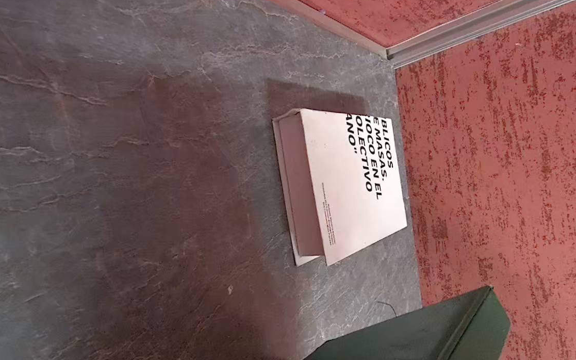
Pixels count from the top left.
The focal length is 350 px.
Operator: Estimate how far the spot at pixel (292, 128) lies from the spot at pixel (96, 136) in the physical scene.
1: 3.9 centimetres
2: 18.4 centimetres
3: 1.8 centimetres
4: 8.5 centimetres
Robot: 2
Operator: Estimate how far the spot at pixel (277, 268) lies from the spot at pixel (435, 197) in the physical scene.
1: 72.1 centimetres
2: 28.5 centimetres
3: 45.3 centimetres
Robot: 3
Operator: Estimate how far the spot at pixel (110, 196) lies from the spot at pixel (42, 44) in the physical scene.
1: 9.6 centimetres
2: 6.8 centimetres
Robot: 1
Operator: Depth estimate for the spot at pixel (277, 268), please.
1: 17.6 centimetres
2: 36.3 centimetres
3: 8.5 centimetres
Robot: 2
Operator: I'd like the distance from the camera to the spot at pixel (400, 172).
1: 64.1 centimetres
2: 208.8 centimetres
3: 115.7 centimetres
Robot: 1
